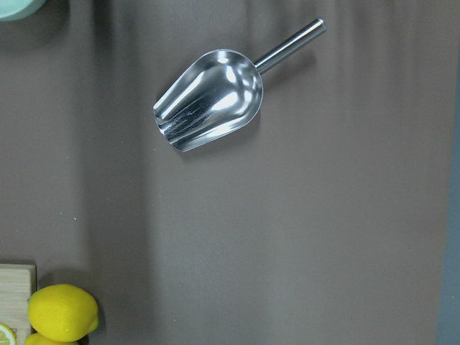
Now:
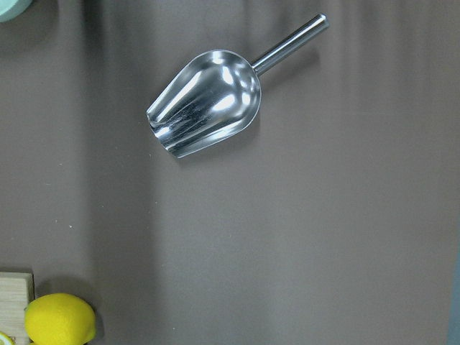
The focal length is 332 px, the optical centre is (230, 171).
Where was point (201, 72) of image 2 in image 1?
[206, 71]
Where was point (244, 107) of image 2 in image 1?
[246, 104]
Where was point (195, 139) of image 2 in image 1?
[199, 134]
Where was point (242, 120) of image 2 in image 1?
[244, 116]
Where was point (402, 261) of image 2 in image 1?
[394, 255]
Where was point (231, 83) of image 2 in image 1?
[234, 81]
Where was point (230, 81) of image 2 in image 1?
[233, 80]
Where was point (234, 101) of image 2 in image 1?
[237, 99]
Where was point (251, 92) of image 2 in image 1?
[253, 90]
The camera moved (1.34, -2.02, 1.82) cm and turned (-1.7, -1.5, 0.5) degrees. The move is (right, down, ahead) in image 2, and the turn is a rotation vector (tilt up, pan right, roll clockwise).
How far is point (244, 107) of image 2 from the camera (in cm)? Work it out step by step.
In image 1: (246, 104)
Lens distortion: small
Without the rotation = (246, 104) rotated by (1.7, 1.5, -0.5) degrees = (254, 93)
Shift in y = 93 - 107 = -14 px
Pixels from centre = 93 - 171 = -78 px
Depth = (focal length * move down - pixels from centre * move ahead) / shift = (332 * (-2.02) - (-78) * 1.82) / (-14) = (-670.64 - (-141.96)) / (-14) = -528.68 / (-14) = 37.8 cm
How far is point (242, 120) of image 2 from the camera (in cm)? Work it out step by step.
In image 1: (244, 116)
Lens distortion: small
Without the rotation = (244, 116) rotated by (1.7, 1.5, -0.5) degrees = (252, 106)
Shift in y = 106 - 120 = -14 px
Pixels from centre = 106 - 171 = -65 px
Depth = (focal length * move down - pixels from centre * move ahead) / shift = (332 * (-2.02) - (-65) * 1.82) / (-14) = (-670.64 - (-118.3)) / (-14) = -552.34 / (-14) = 39.5 cm
